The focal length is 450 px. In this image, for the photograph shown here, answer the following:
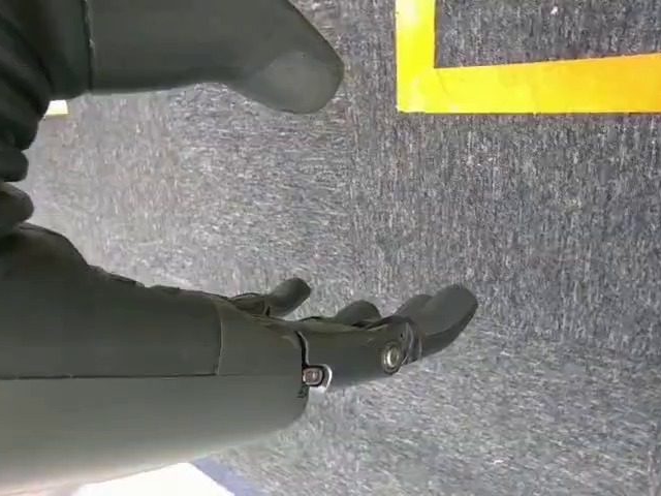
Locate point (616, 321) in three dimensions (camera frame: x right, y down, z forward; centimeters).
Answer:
(34.8, 9.0, 52.3)

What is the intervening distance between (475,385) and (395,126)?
411mm

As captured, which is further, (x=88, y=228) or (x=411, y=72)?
(x=88, y=228)

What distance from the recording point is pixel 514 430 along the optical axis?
2.162 feet

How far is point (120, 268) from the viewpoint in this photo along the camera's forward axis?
134.6cm

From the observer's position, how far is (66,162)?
1360mm

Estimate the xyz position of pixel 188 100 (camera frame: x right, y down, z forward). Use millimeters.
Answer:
(-285, -297, 914)

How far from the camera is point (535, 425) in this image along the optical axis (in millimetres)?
634

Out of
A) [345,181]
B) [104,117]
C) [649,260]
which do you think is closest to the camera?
[649,260]

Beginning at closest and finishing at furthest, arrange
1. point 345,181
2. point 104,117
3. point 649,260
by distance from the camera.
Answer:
point 649,260 < point 345,181 < point 104,117

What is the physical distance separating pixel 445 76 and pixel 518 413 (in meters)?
0.49

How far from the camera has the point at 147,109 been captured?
1013 millimetres

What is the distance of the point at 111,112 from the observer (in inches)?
43.79

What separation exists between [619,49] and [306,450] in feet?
3.15

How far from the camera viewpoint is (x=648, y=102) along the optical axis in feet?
1.44

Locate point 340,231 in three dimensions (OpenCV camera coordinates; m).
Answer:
(0.018, -0.027, 0.756)

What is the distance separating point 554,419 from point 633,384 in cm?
12.4

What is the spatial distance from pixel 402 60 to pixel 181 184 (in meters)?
0.60

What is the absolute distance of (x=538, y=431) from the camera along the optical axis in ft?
2.08

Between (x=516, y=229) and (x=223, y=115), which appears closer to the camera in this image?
(x=516, y=229)

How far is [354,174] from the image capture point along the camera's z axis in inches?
27.60

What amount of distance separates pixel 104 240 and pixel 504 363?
118.6 centimetres
